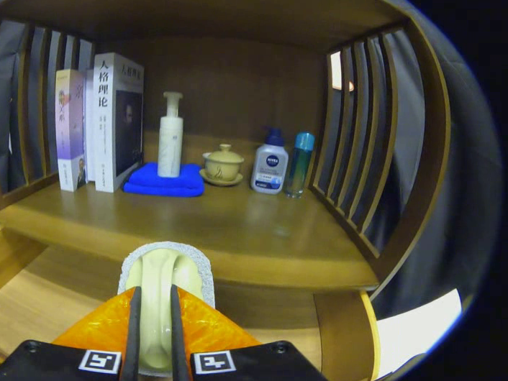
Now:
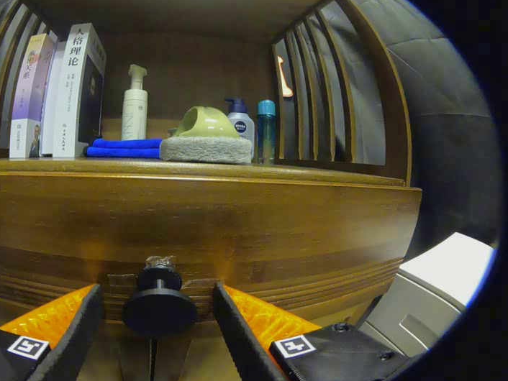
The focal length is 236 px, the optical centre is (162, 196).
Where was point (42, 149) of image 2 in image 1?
[88, 177]
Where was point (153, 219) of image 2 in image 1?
hidden
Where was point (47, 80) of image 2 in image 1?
[83, 114]
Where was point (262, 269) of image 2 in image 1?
hidden
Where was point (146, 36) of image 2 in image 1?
[188, 40]
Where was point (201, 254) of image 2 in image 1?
hidden
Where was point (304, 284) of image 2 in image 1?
hidden
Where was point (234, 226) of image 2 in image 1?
hidden
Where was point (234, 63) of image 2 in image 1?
[284, 76]
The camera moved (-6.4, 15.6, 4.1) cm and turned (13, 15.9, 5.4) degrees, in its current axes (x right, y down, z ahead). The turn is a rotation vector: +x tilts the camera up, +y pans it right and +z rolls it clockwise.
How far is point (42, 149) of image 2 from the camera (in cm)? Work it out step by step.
Same point in image 1: (88, 177)
Lens distortion: too large to triangulate
Estimated depth ≈ 33.5 cm
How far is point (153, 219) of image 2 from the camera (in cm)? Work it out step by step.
Same point in image 1: hidden, so can't triangulate
Estimated depth ≈ 14.1 cm
